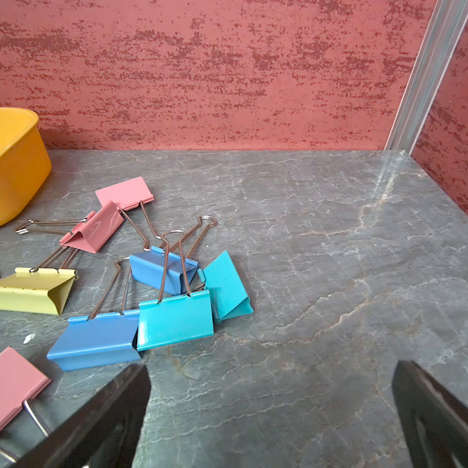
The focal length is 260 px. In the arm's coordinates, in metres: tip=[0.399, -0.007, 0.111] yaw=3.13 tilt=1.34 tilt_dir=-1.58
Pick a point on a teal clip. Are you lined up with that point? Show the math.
Teal clip: pixel (175, 324)
Where the gripper would land if lowered straight down: (263, 454)
Gap right in the picture ≈ -0.065 m
Gap up in the picture ≈ 0.064 m
Picture right, in the arm's axes = (cos(yaw), sin(yaw)) = (cos(3.13), sin(3.13)) = (-1.000, 0.012)
Picture up, in the arm's axes = (-sin(yaw), cos(yaw)) = (-0.012, -1.000)
Move = gap right × picture right + gap up × picture up = -0.065 × (-1.000, 0.012) + 0.064 × (-0.012, -1.000) = (0.064, -0.065) m
Target = tip + move = (0.399, -0.007) + (0.064, -0.065) = (0.463, -0.072) m
Distance to move = √(0.064² + (-0.065)²) = 0.091 m
Lined up (within 0.02 m)? 0.091 ≥ 0.02, so no
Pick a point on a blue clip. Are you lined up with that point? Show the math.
Blue clip: pixel (96, 344)
Where the gripper would land if lowered straight down: (263, 454)
Gap right in the picture ≈ -0.115 m
Gap up in the picture ≈ 0.049 m
Picture right, in the arm's axes = (cos(yaw), sin(yaw)) = (cos(3.13), sin(3.13)) = (-1.000, 0.012)
Picture up, in the arm's axes = (-sin(yaw), cos(yaw)) = (-0.012, -1.000)
Move = gap right × picture right + gap up × picture up = -0.115 × (-1.000, 0.012) + 0.049 × (-0.012, -1.000) = (0.114, -0.050) m
Target = tip + move = (0.399, -0.007) + (0.114, -0.050) = (0.513, -0.057) m
Distance to move = √(0.114² + (-0.050)²) = 0.124 m
Lined up (within 0.02 m)? 0.124 ≥ 0.02, so no
